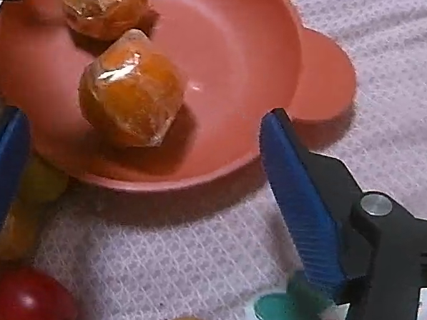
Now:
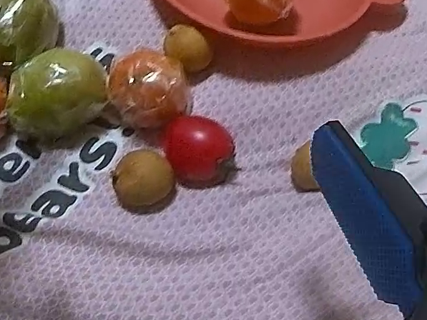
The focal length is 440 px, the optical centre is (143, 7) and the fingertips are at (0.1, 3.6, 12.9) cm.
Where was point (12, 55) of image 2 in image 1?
out of view
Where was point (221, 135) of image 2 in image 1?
[58, 300]
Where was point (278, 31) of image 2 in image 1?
[151, 161]
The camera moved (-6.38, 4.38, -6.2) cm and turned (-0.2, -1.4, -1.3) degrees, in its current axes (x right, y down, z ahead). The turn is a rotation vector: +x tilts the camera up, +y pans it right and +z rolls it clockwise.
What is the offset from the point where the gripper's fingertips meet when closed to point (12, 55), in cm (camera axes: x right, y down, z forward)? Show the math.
In image 1: out of view, so can't triangulate
Depth by eye ≈ 21.5 cm
Right of the camera ≈ -6.6 cm
Down from the camera ≈ 2.4 cm
From the fingertips = (right, down, depth) - fingertips = (-6.6, 2.4, 21.5) - (0.1, 3.6, 12.9) = (-6.7, -1.2, 8.6) cm
Would the fingertips close on that exact spot? no
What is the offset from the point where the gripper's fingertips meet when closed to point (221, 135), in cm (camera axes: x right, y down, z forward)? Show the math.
In image 1: (58, 300)
Lens distortion: too large to triangulate
Depth by eye ≈ 18.2 cm
Right of the camera ≈ 3.4 cm
Down from the camera ≈ 5.5 cm
From the fingertips = (right, down, depth) - fingertips = (3.4, 5.5, 18.2) - (0.1, 3.6, 12.9) = (3.3, 1.9, 5.3) cm
Would the fingertips close on that exact spot? no
